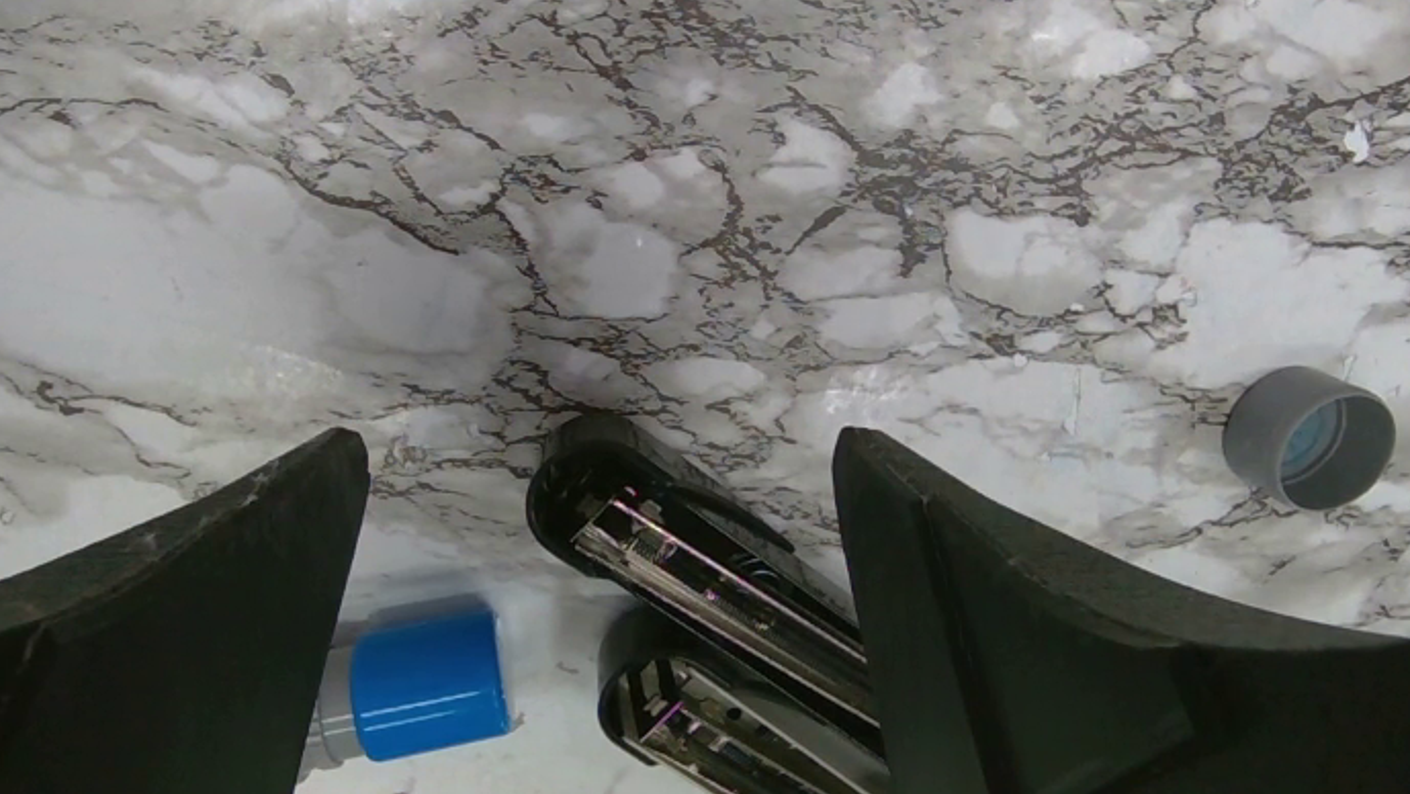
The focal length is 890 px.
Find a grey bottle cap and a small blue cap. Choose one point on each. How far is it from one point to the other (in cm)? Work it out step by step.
Grey bottle cap: pixel (1310, 432), depth ≈ 22.2 cm
Small blue cap: pixel (424, 664), depth ≈ 18.8 cm
Offset in the image plane ≈ 22.1 cm
Depth offset = 22.2 - 18.8 = 3.4 cm
Total distance = sqrt(offset in the image plane^2 + depth offset^2) = sqrt(22.1^2 + 3.4^2) = 22.4 cm
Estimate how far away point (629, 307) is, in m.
0.191
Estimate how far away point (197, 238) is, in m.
0.175
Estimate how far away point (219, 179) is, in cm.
17.2
